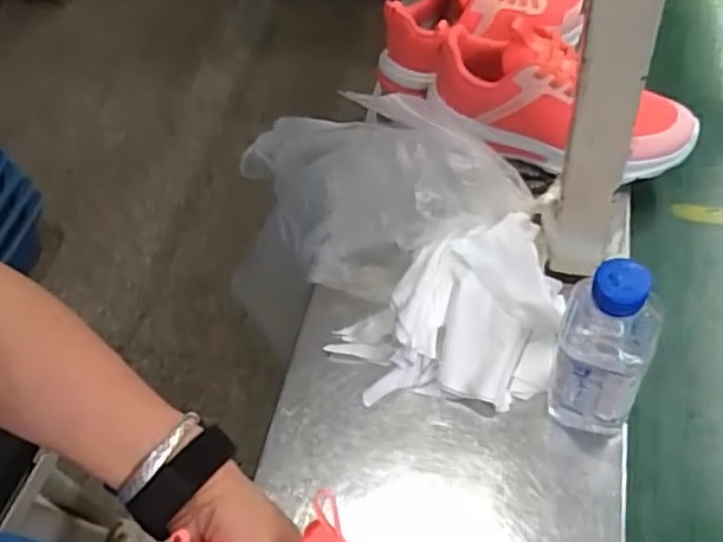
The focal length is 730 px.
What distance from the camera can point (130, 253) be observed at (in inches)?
64.94

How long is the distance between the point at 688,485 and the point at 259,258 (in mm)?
488

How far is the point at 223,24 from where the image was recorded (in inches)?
82.80

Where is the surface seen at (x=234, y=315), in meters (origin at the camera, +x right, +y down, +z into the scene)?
(-0.252, 0.089, 1.454)

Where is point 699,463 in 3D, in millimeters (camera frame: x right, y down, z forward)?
(252, 143, 534)

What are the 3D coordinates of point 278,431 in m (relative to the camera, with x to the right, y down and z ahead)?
(-0.066, 0.128, 0.580)

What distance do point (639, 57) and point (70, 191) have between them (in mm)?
1652

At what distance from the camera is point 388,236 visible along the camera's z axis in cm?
59.5

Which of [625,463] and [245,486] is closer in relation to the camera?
[245,486]

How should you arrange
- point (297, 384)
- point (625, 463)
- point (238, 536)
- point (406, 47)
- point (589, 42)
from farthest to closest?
point (406, 47)
point (297, 384)
point (625, 463)
point (589, 42)
point (238, 536)

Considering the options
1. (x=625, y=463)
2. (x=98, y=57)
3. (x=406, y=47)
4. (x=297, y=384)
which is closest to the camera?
(x=625, y=463)

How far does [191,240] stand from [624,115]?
1.342 m

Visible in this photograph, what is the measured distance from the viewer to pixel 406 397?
1.855 feet

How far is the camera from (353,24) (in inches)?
76.15

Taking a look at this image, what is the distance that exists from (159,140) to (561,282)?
1.404m

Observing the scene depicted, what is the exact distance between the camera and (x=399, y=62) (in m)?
0.720

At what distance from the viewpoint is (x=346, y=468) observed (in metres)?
0.545

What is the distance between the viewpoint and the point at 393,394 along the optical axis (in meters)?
0.568

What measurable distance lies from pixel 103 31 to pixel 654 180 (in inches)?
70.07

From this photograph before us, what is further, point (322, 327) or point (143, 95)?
point (143, 95)

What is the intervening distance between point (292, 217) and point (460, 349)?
23.7 centimetres

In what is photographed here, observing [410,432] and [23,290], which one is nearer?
[23,290]

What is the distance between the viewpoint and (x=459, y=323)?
0.561m
